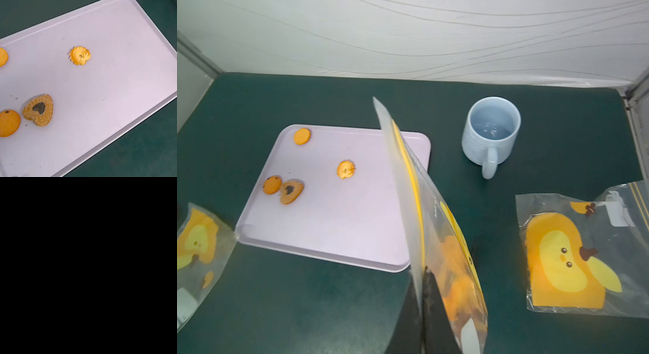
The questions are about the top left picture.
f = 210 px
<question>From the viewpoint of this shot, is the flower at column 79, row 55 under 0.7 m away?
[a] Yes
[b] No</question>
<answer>a</answer>
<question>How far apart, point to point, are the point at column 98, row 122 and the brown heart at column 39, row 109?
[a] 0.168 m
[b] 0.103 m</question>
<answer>b</answer>
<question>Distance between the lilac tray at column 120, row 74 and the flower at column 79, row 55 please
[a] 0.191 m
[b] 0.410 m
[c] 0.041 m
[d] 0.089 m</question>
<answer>d</answer>
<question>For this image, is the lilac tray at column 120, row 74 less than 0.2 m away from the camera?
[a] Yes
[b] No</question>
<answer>b</answer>
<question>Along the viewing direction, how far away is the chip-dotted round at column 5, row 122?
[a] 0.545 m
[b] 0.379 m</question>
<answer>b</answer>
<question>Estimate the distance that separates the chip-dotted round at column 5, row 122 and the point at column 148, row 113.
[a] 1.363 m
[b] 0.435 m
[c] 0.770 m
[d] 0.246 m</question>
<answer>d</answer>
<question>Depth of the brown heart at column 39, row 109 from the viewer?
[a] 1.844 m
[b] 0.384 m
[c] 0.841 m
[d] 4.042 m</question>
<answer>b</answer>
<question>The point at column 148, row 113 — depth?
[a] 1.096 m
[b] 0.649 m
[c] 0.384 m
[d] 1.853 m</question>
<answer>c</answer>
